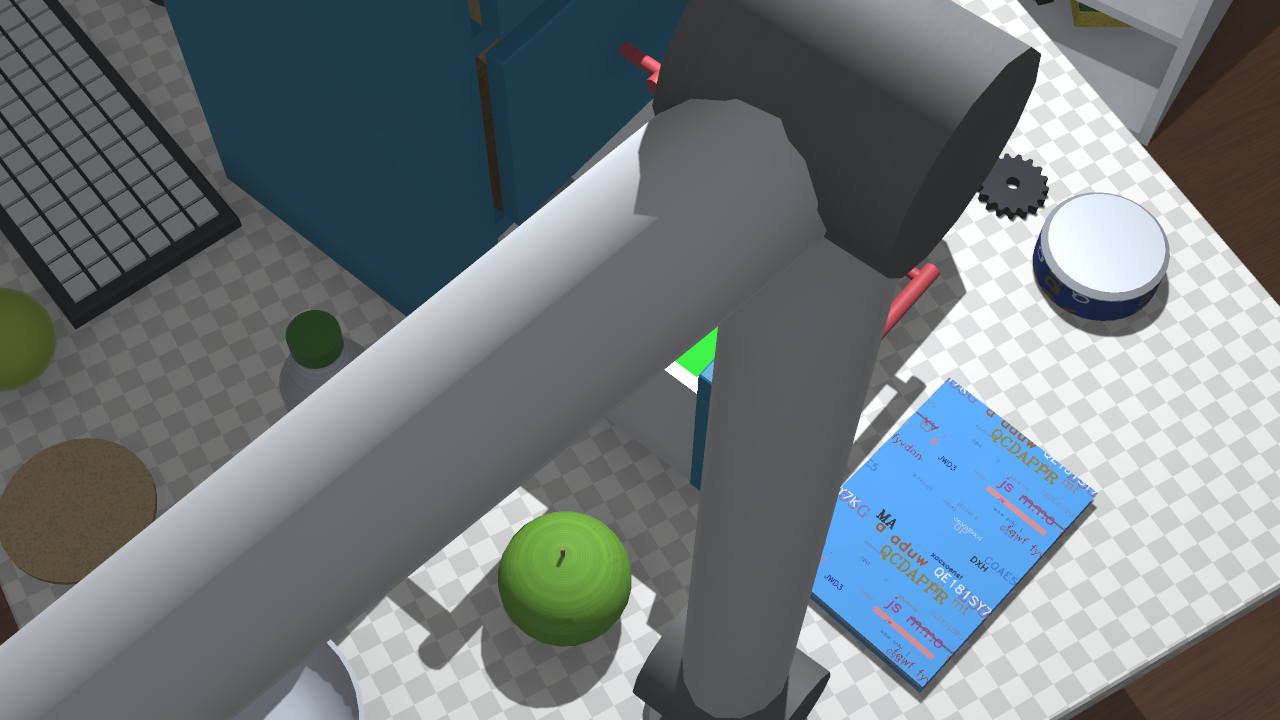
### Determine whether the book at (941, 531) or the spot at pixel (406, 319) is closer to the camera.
The spot at pixel (406, 319) is in front.

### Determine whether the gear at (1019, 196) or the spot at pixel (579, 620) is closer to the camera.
The spot at pixel (579, 620) is in front.

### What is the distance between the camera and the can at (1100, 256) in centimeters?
It's 112.9 cm away.

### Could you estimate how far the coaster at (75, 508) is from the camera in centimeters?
That's 107.2 cm.

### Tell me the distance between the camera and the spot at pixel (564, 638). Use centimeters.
About 99.4 cm from the camera.

